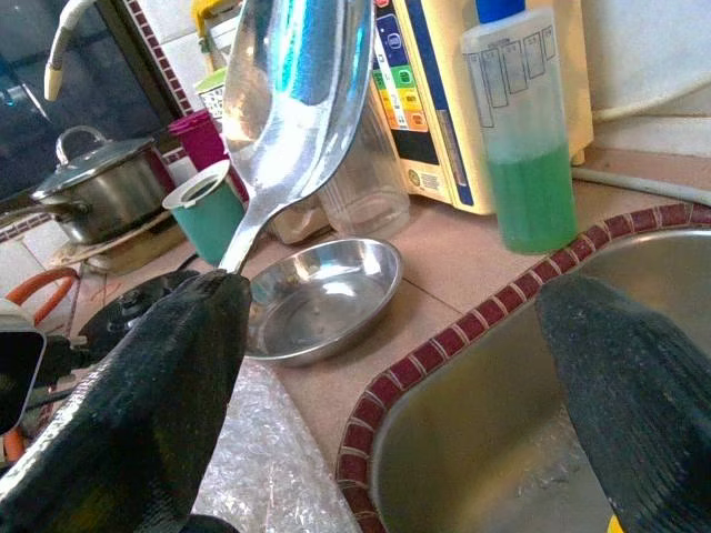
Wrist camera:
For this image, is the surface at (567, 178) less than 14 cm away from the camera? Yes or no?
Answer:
No
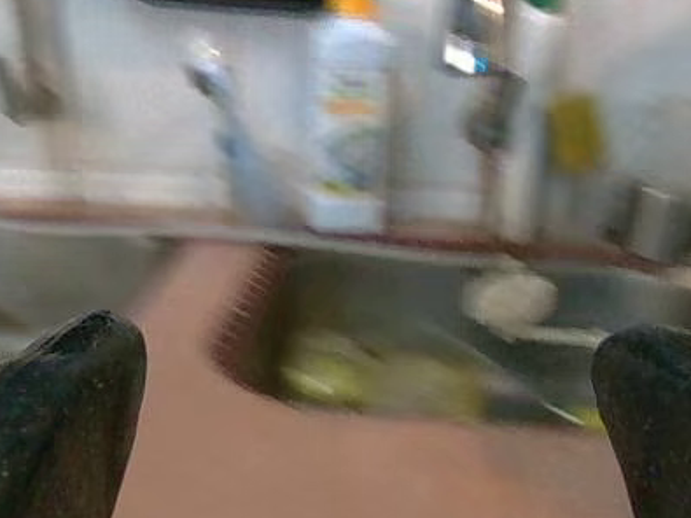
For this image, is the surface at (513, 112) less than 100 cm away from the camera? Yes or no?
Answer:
Yes
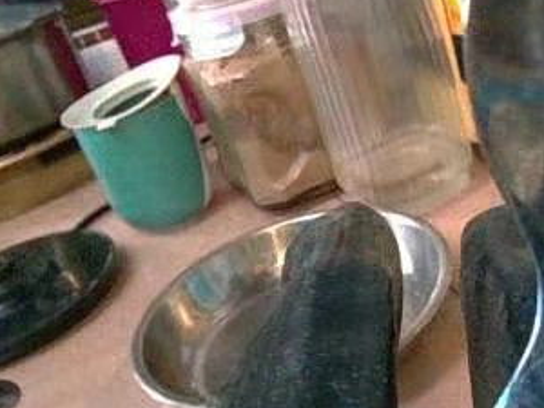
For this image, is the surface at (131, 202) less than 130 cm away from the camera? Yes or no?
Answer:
Yes
